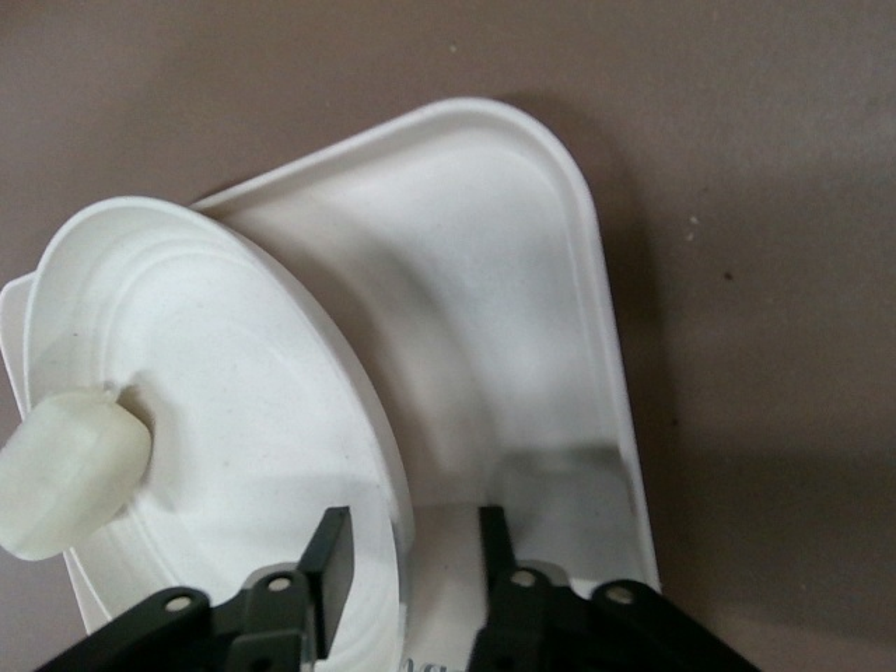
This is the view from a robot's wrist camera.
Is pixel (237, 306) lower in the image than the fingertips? No.
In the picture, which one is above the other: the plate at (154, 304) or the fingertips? In the picture, the plate at (154, 304) is above the fingertips.
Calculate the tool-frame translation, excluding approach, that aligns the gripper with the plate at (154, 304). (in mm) Move 106 millimeters left and 67 millimeters up.
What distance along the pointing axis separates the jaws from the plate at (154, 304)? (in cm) That'd be 5.8 centimeters.
